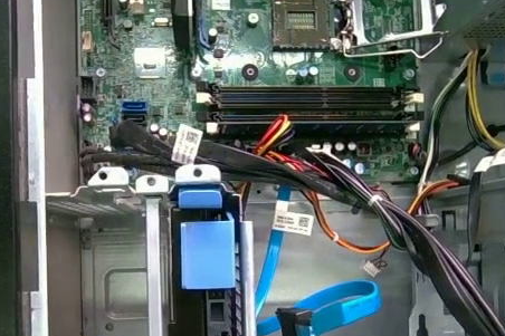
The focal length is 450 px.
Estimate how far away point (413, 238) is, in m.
0.249
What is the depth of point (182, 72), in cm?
31.3
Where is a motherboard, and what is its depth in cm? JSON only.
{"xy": [220, 46], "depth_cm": 31.6}
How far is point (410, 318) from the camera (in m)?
0.278
